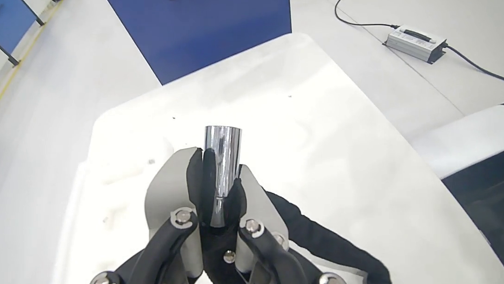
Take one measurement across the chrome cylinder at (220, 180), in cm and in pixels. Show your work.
Actual size ≈ 5.1 cm
Edge pixels: (218, 227), (223, 126)
Apparent size = √((223 - 218)² + (227 - 126)²) = 101 px
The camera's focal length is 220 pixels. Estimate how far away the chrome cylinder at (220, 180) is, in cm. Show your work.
Distance from the camera = focal length · actual size / apparent size = 220 · 5.1 / 101 = 11.1 cm
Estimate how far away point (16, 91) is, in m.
2.656
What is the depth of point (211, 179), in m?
0.111
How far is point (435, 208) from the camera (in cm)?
26.1
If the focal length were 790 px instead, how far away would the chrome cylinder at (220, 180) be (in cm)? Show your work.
Distance from the camera = focal length · actual size / apparent size = 790 · 5.1 / 101 = 39.9 cm
